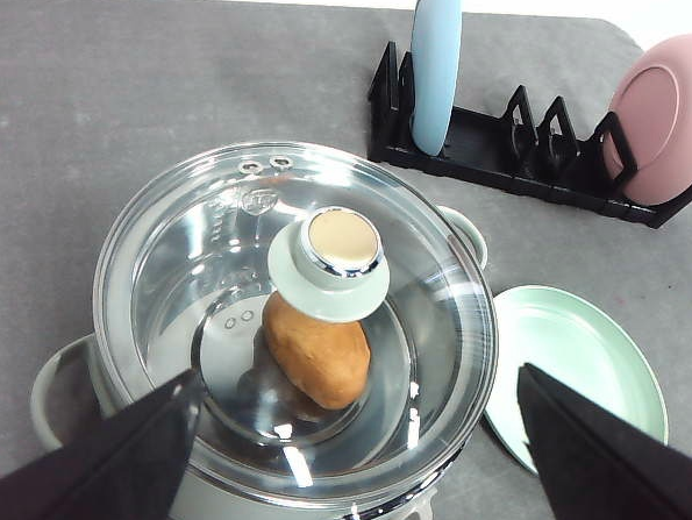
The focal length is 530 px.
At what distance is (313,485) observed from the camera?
271 millimetres

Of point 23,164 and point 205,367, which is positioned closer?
point 205,367

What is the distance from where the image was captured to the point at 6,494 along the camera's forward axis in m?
0.08

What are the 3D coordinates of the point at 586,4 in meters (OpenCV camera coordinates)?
(0.457, -0.486, 0.985)

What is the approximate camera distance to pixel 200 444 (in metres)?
0.27

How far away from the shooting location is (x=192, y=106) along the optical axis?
590mm

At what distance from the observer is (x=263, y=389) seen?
39.3 cm

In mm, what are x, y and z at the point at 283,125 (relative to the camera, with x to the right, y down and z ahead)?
(-72, -156, 612)

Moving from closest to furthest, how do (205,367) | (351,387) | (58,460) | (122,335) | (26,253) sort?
(58,460) < (122,335) < (351,387) < (205,367) < (26,253)

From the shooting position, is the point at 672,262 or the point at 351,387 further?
the point at 672,262

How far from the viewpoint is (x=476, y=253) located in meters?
0.42

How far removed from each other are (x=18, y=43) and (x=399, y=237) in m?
0.47

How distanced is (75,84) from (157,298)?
1.080 ft

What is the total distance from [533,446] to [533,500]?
381mm

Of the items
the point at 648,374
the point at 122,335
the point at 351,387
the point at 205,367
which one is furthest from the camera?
the point at 648,374

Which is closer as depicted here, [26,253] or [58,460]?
[58,460]

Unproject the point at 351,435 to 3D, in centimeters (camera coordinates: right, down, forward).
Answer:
(0.4, 13.0, 39.4)

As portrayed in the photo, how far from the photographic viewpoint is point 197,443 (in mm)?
271

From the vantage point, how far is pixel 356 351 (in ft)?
1.16

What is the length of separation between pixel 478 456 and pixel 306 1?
25.73 inches

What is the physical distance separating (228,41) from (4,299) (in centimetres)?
41.4

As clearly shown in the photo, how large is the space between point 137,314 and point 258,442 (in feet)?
0.41

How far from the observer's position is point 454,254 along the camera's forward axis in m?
0.39
